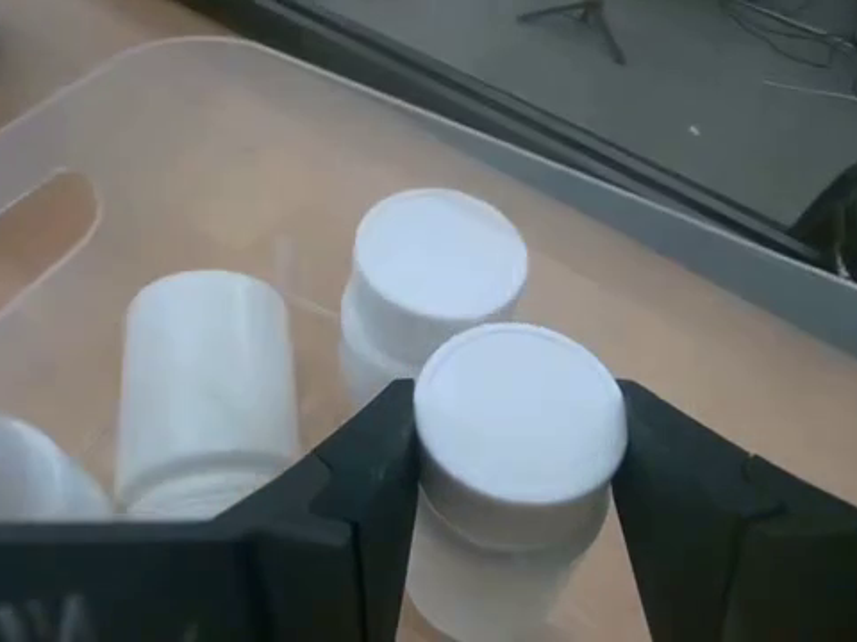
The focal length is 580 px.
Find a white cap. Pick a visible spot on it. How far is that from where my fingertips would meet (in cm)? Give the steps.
Where the fingertips would meet: pixel (511, 420), depth ≈ 10.9 cm
White cap: pixel (441, 250), depth ≈ 12.4 cm
Ahead = object depth - fingertip depth = 12.4 - 10.9 = 1.5 cm
Right of the fingertips ≈ -1.3 cm
Down from the fingertips ≈ -3.4 cm
Distance = sqrt(ahead^2 + right^2 + down^2) = sqrt(1.5^2 + (-1.3)^2 + (-3.4)^2) = 3.9 cm
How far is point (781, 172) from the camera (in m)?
1.749
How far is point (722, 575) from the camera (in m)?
0.065
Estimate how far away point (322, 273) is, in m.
0.207
